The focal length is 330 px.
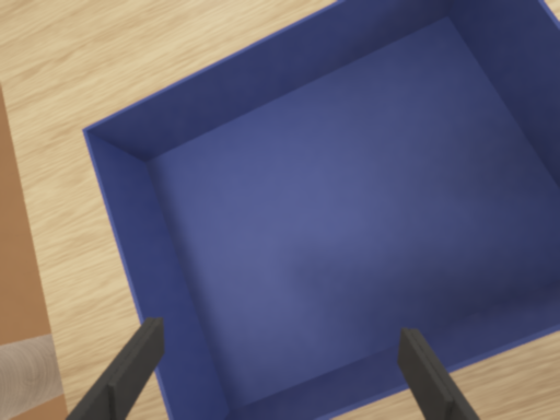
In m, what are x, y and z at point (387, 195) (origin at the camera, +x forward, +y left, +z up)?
(0.269, -0.088, 0.012)

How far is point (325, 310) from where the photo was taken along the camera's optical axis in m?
0.262

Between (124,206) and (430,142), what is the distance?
24.5 cm

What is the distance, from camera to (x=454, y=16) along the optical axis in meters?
0.278

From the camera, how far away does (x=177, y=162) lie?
1.002 feet

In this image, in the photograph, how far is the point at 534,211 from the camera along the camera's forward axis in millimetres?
249

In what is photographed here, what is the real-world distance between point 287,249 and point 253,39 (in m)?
0.204

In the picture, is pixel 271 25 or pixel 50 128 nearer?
pixel 271 25

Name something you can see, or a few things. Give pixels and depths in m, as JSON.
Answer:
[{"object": "bin", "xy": [342, 203], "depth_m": 0.274}]

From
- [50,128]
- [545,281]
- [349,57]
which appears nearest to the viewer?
[545,281]

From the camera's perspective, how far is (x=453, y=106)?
272 millimetres

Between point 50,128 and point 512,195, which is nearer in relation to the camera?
point 512,195

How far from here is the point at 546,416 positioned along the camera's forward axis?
22.9 centimetres

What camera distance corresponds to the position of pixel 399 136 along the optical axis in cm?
27.5

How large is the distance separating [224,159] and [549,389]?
30.2 cm

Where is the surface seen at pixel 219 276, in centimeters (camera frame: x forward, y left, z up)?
(28.1, 5.2, -5.6)

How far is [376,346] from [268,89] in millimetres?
225

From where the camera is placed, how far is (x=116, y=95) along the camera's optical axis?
13.10 inches
